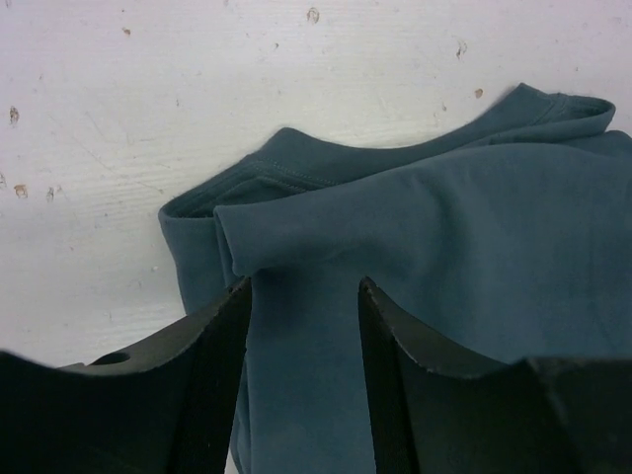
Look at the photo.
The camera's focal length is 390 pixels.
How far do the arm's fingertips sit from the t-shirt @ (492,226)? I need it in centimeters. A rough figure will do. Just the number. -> 11
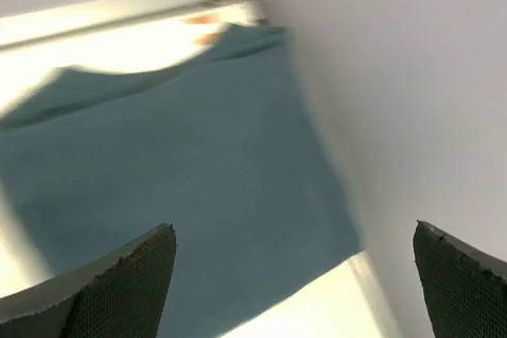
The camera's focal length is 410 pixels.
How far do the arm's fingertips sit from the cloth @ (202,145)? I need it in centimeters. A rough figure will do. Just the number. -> 22
